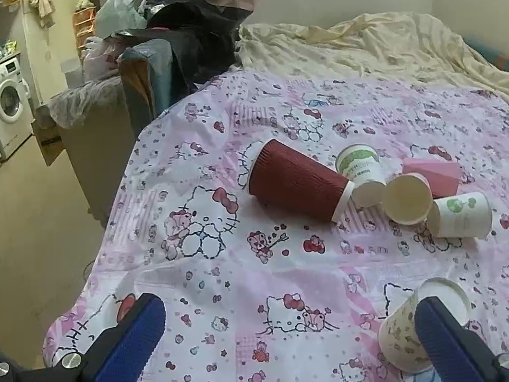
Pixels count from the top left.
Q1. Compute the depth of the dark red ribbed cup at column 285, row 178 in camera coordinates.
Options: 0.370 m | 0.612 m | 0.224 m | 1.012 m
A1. 0.370 m

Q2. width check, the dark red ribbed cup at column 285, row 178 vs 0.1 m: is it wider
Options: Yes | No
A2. No

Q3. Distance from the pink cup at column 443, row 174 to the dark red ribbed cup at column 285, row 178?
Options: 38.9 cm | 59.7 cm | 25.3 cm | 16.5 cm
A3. 25.3 cm

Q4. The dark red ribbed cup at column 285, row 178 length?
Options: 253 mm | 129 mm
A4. 129 mm

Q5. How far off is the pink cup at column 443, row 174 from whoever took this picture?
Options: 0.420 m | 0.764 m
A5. 0.420 m

